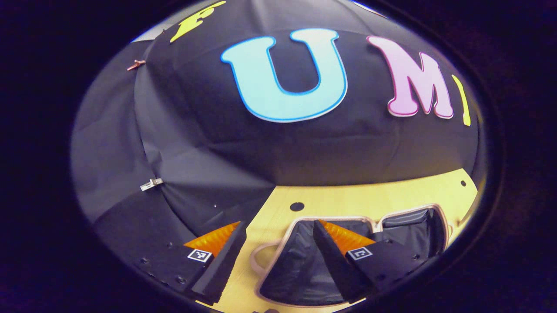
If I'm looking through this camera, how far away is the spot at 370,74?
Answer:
~20.9 centimetres
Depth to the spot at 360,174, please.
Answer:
~42.5 centimetres
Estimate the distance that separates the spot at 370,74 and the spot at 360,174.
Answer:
~36.3 centimetres
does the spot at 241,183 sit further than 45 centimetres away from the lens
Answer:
Yep
